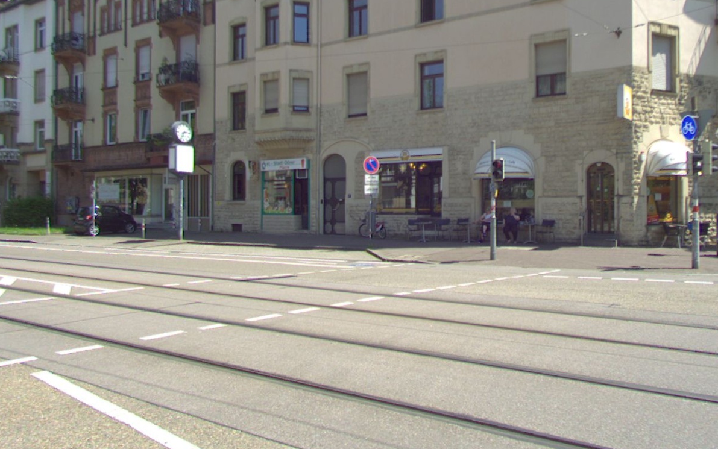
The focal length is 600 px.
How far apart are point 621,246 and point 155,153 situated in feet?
85.5

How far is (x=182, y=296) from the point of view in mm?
10752

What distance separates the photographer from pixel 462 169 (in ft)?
75.6

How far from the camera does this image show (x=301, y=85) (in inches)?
1085

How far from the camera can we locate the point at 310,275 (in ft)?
47.9

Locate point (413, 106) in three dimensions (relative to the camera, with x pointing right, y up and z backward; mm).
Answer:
(2249, 4688, -24377)

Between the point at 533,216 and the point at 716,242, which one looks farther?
the point at 533,216

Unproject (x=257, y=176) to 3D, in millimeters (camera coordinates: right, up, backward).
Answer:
(-4967, 2304, -29787)

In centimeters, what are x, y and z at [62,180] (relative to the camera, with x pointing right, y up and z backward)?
(-1955, 288, -4111)

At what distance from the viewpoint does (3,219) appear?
39.7 meters

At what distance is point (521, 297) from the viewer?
9873mm

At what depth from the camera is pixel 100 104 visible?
38.7 m

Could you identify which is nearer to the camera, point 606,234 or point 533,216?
point 606,234

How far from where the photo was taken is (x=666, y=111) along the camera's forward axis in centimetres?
1968

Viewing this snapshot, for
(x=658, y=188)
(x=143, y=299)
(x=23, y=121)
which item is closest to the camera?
(x=143, y=299)

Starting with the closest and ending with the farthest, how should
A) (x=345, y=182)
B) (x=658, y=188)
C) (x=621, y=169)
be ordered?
(x=621, y=169), (x=658, y=188), (x=345, y=182)

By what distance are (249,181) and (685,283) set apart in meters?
21.4

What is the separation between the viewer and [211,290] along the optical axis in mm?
11329

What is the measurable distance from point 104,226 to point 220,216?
5885mm

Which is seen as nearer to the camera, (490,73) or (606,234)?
(606,234)

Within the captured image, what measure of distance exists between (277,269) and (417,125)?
10.3 metres

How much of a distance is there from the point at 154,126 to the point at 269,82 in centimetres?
1077

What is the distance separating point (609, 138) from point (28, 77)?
41.3 meters
